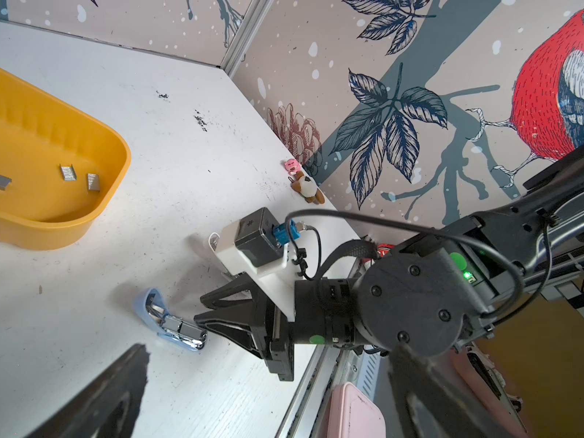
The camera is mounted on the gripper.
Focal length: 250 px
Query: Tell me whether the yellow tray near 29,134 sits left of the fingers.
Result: yep
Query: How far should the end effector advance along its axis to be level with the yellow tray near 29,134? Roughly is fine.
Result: It's 27 centimetres.
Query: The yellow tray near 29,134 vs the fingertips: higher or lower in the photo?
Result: In the photo, the yellow tray near 29,134 appears higher than the fingertips.
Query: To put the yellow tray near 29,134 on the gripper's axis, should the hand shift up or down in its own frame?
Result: You'd move up.
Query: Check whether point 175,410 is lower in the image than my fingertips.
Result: Yep.
